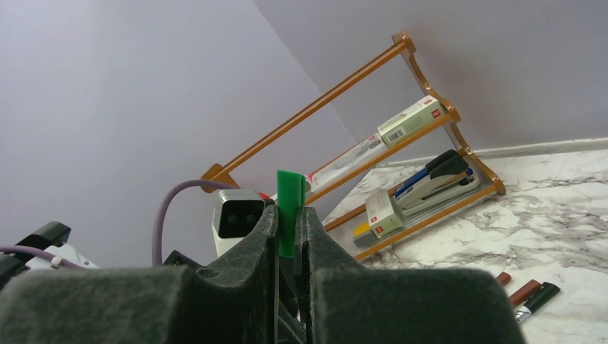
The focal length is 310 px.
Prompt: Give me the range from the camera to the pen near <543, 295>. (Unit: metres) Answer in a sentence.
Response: Relative to the camera, the pen near <543, 295> sits at a depth of 0.340 metres.

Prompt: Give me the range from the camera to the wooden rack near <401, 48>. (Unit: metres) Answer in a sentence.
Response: Relative to the camera, the wooden rack near <401, 48> sits at a depth of 0.514 metres.

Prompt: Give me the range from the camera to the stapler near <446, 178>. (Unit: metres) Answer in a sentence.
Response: Relative to the camera, the stapler near <446, 178> sits at a depth of 0.568 metres.

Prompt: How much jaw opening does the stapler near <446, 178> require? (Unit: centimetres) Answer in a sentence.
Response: Measured across, the stapler near <446, 178> comes to 7.3 centimetres.

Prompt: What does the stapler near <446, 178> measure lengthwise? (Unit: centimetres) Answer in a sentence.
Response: The estimated length of the stapler near <446, 178> is 14.4 centimetres.

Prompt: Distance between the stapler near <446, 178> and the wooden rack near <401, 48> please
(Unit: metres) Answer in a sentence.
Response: The stapler near <446, 178> and the wooden rack near <401, 48> are 0.245 metres apart.

